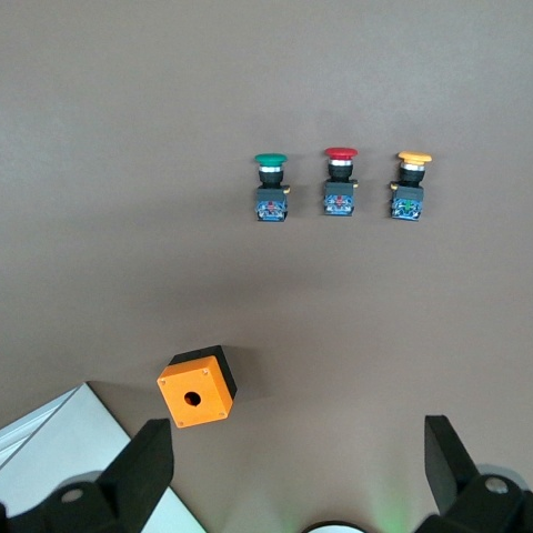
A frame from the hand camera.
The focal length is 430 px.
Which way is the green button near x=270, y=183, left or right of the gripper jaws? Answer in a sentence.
The green button near x=270, y=183 lies to the gripper's left.

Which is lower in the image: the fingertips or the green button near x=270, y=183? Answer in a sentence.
The fingertips are lower in the image.

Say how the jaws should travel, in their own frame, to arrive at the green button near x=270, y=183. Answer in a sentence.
Shift 0.052 metres left, 0.119 metres up and 0.360 metres forward.

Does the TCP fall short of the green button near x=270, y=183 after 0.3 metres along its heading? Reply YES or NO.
YES

